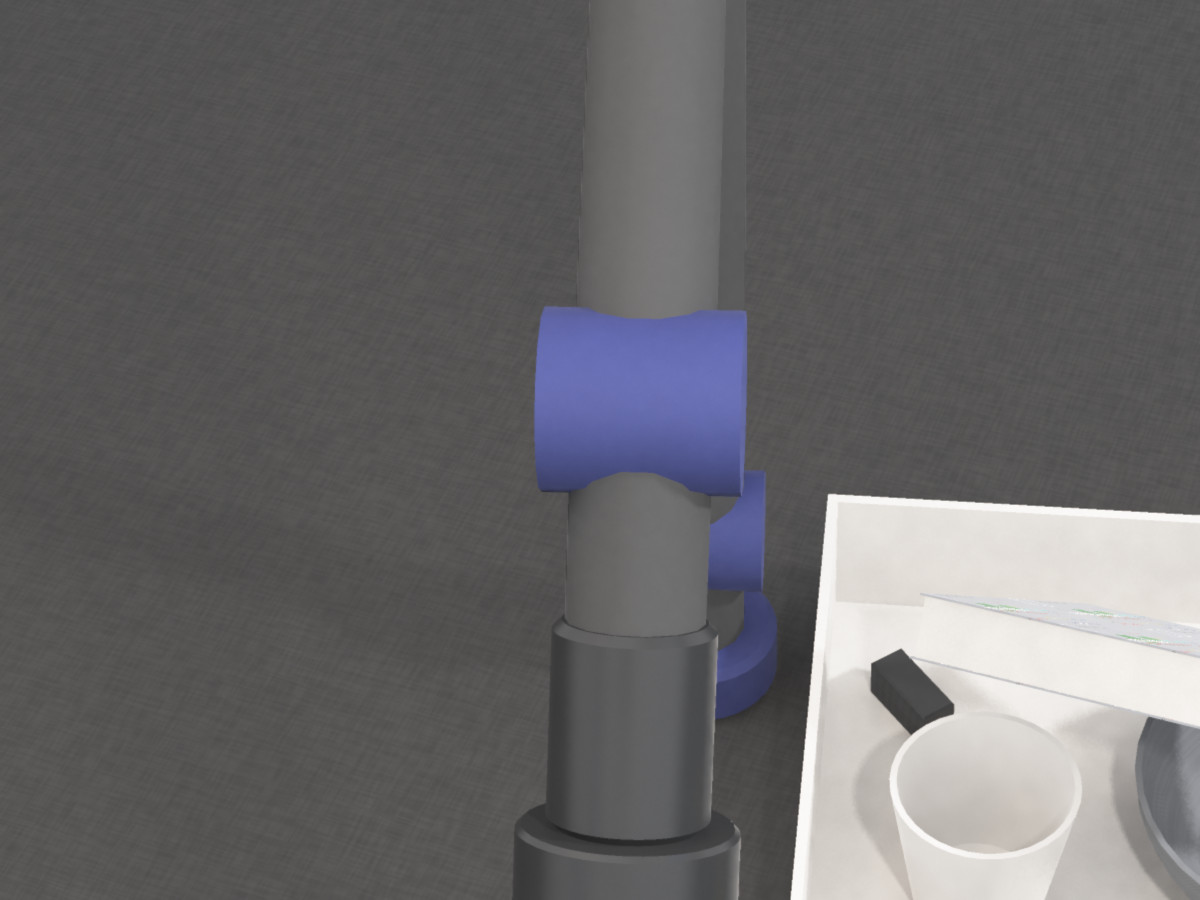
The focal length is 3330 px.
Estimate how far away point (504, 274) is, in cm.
188.3
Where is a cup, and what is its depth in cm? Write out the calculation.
Pixel: (983, 807)
Edge pixels: (894, 806), (1078, 806)
Apparent size = 1078 - 894 = 184 px
Real size ~ 8.3 cm
Depth = focal length * real size / apparent size = 3330 * 8.3 / 184 = 150.2 cm
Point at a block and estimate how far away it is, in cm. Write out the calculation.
Pixel: (908, 692)
Edge pixels: (889, 710), (926, 675)
Apparent size = sqrt((926 - 889)**2 + (710 - 675)**2) = 51 px
Real size ~ 2.6 cm
Depth = focal length * real size / apparent size = 3330 * 2.6 / 51 = 169.8 cm
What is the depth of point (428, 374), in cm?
182.6
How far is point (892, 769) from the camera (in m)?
1.51
